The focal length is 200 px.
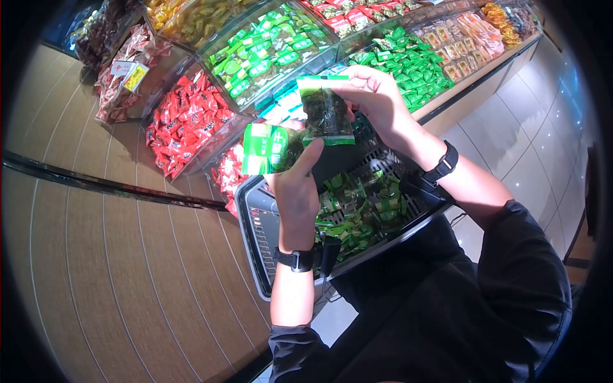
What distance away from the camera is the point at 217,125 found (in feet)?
1.42

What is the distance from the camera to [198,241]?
1.596 feet

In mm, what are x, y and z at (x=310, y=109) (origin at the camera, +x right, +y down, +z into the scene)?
(13, -106, 237)

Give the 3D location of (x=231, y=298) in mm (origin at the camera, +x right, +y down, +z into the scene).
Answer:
(-190, 293, 459)

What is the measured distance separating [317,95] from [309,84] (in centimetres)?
1.8

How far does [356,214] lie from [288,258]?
0.34 meters

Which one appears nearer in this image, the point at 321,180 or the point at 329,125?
the point at 329,125

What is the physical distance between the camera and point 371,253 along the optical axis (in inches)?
12.31

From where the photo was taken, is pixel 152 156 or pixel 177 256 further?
pixel 152 156

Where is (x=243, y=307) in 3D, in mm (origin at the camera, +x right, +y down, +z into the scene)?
(-160, 326, 468)

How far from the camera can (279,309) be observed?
12.03 inches

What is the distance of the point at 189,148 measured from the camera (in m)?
0.45

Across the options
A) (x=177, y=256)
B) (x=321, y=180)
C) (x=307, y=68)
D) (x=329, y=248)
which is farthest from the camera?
(x=321, y=180)

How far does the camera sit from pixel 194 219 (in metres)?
0.52

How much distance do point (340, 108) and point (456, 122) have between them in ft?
3.88

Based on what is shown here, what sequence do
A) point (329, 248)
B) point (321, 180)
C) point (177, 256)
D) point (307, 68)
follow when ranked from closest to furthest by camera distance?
point (329, 248)
point (177, 256)
point (307, 68)
point (321, 180)

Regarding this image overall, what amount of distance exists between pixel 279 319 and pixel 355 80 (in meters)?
0.42

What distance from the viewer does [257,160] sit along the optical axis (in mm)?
251

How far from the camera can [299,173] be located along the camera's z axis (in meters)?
0.23

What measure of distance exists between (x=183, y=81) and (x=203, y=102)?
0.09 meters

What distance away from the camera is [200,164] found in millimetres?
619

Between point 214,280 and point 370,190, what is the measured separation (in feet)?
1.72

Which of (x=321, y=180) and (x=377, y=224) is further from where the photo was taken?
(x=321, y=180)
